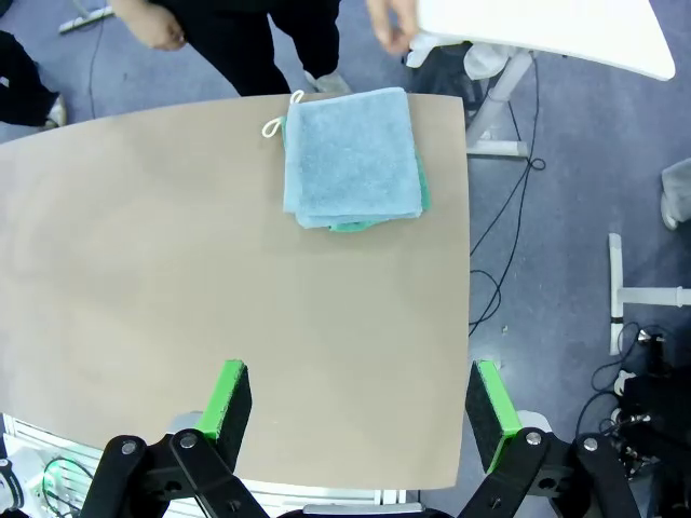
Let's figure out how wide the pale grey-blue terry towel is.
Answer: Width-wise, the pale grey-blue terry towel comes in at 179 millimeters.
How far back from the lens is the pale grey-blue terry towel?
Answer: The distance between the camera and the pale grey-blue terry towel comes out to 525 millimeters.
